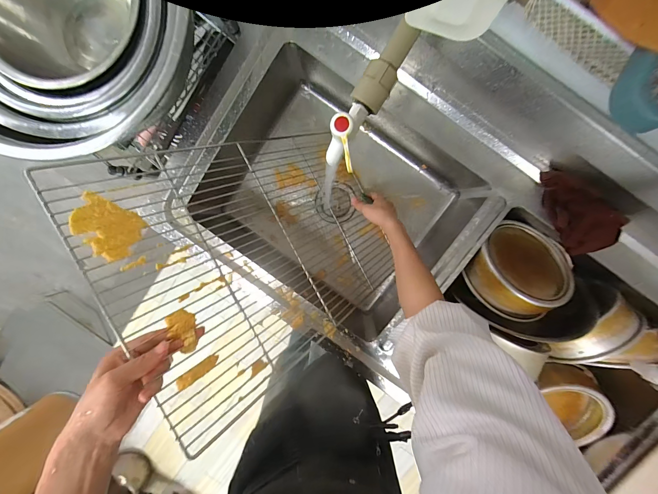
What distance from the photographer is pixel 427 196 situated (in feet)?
2.447

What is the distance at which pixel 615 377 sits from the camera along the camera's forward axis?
600mm

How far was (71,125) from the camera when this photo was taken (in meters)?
0.488

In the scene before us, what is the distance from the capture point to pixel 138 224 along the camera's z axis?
1.267ft

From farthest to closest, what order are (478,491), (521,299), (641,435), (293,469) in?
(641,435) > (521,299) > (293,469) > (478,491)

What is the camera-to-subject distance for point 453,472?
221mm

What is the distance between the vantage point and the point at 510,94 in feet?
1.504

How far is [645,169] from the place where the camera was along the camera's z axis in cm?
41.4

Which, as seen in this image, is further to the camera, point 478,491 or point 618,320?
point 618,320

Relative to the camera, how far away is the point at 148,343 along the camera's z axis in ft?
1.184

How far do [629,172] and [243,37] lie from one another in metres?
0.705

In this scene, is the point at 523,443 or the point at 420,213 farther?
the point at 420,213

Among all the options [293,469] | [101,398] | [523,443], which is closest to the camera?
[523,443]

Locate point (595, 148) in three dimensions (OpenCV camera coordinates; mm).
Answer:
(420, -156, 452)

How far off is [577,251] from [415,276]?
0.323 meters

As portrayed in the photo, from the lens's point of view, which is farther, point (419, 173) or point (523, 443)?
point (419, 173)

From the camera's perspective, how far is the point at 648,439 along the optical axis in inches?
22.85

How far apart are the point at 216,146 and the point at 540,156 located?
25.09 inches

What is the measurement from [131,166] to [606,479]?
119.7 cm

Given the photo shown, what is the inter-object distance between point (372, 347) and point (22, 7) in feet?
2.928

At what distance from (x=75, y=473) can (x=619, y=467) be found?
0.945 metres

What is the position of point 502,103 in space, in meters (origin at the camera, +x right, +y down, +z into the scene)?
(0.293, -0.242, 0.484)

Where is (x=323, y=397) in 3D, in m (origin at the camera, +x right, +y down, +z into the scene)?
(-0.011, 0.289, 0.550)
